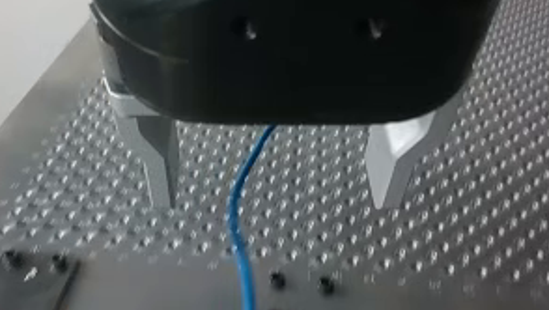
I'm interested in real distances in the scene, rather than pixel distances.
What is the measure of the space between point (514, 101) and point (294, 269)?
11.95 inches

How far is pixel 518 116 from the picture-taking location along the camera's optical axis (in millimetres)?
527

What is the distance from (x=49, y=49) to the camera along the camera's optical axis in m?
1.569

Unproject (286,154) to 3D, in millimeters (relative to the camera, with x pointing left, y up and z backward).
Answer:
(-10, 1, -470)

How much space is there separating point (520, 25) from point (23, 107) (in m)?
0.561

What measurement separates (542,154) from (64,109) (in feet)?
1.361

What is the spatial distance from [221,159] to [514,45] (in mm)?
377

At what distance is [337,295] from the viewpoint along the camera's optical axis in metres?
0.350

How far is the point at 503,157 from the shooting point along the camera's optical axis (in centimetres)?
47.4

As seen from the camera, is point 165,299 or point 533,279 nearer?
point 165,299

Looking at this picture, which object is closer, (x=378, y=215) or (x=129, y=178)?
(x=378, y=215)

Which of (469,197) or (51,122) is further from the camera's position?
(51,122)

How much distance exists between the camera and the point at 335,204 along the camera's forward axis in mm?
420

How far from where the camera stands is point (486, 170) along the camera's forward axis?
0.461 metres

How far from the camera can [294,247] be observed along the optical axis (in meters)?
0.383

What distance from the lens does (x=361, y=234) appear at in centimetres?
40.0

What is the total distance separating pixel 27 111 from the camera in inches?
20.08

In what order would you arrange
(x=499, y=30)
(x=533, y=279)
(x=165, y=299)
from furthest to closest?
(x=499, y=30)
(x=533, y=279)
(x=165, y=299)

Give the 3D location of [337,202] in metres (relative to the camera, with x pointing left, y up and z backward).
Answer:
(-0.046, -0.035, -0.421)

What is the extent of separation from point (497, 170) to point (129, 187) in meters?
0.286

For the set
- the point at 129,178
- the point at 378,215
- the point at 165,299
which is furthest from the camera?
the point at 129,178

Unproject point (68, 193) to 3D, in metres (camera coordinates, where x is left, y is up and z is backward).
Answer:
(0.157, -0.029, -0.422)

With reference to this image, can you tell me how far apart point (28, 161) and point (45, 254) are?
0.118m
